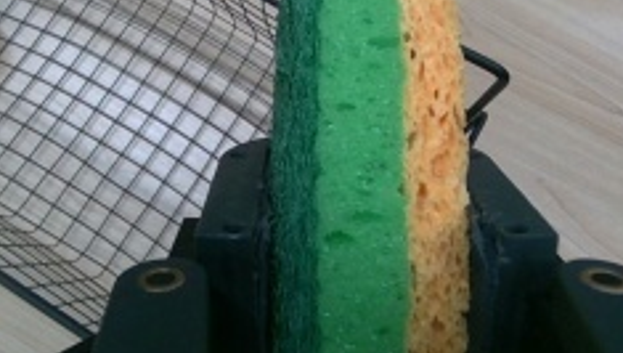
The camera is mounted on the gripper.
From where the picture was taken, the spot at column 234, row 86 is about thirty centimetres away.
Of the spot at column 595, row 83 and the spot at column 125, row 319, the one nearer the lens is the spot at column 125, row 319.
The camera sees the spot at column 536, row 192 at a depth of thirty centimetres.
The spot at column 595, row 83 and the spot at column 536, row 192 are seven centimetres apart.
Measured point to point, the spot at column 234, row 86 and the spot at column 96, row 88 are seven centimetres apart.
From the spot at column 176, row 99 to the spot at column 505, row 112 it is seventeen centimetres.
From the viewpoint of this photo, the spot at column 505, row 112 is thirty-one centimetres away.
